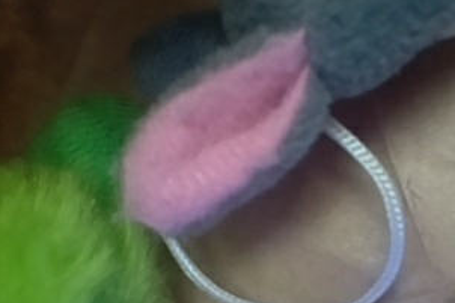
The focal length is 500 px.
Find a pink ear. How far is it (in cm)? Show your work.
Position in the image: (219, 134)
Endpoints: (193, 87), (252, 180)
Size in pixels = √((252 − 193)² + (180 − 87)²) = 110 px
Physical size ≈ 1.5 cm
Depth = focal length × physical size ÷ size in pixels = 500 × 1.5 ÷ 110 = 6.8 cm
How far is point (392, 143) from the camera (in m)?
0.083
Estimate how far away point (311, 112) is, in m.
0.065
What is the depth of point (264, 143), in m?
0.066
